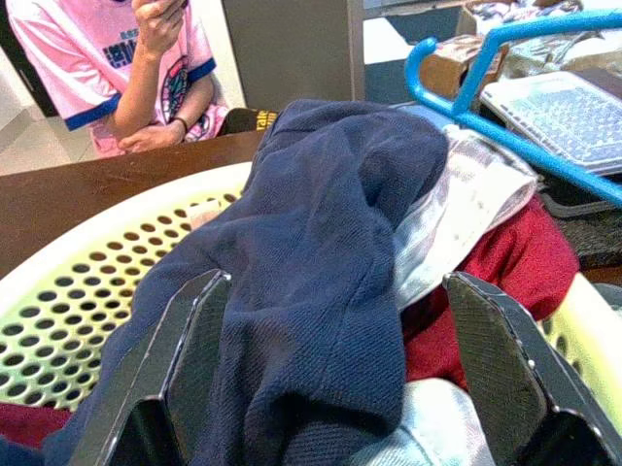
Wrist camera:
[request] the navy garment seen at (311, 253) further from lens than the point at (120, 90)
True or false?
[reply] False
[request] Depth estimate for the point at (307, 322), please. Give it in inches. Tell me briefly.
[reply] Depth: 4.8 in.
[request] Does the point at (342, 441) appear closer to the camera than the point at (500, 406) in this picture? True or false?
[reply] False
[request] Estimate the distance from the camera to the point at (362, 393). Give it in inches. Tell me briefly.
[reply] Roughly 4.4 in from the viewpoint.
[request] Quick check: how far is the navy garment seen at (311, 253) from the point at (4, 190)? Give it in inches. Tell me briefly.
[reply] Straight line: 19.8 in.
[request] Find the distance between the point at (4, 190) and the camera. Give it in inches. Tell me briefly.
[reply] That's 19.0 in.
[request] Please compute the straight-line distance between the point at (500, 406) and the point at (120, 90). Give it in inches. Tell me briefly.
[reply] I get 38.4 in.
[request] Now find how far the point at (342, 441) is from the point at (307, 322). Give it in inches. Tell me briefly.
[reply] About 1.3 in, straight-line.
